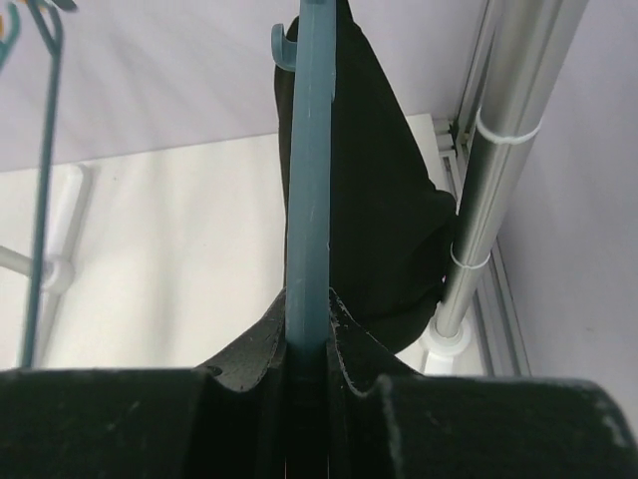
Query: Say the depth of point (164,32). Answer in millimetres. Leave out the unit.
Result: 452
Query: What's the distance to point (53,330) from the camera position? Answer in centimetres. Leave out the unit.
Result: 54.5
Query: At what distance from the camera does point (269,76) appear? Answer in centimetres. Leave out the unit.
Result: 52.2
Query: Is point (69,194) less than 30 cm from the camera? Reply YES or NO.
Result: NO
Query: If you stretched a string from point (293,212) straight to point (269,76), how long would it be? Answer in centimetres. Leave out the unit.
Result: 47.7
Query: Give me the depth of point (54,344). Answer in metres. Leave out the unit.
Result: 0.537
